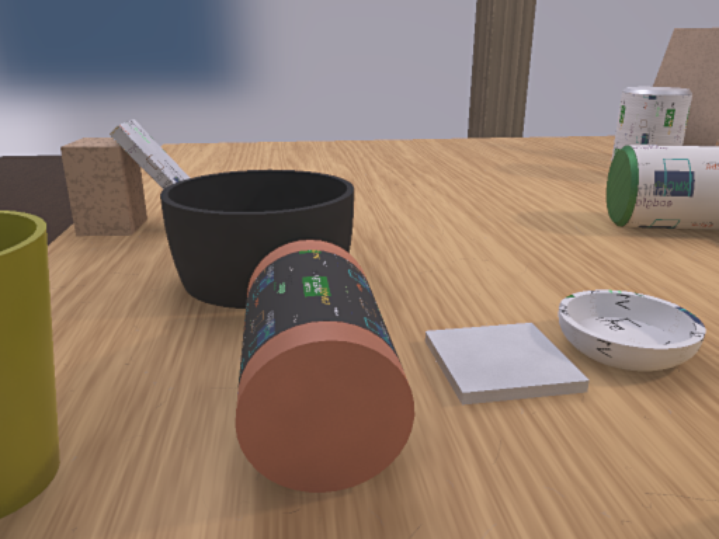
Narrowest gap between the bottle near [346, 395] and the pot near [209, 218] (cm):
0.6 centimeters
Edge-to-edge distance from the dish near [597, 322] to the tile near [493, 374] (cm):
1.0 centimeters
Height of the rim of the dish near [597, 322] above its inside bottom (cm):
1.4 centimeters
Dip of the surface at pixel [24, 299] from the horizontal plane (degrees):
83°
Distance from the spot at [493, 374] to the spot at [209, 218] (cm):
18.5 centimeters
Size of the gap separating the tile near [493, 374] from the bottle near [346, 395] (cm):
3.8 centimeters
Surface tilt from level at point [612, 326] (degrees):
0°
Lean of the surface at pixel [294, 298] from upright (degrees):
74°
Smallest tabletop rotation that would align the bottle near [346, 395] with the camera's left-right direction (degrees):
82°
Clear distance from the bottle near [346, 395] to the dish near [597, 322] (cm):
10.6 centimeters
